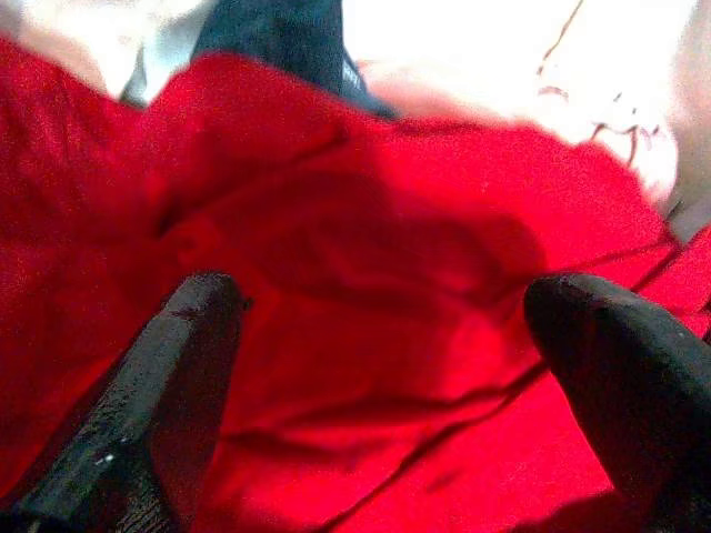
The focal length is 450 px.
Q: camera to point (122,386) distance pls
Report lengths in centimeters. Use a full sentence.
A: Point (122,386) is at a depth of 6.0 cm.
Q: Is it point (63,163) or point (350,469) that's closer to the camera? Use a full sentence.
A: For point (63,163) versus point (350,469), closer to the camera is point (350,469).
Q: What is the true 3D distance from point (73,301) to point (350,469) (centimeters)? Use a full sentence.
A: Between point (73,301) and point (350,469), the distance is 8.8 cm.
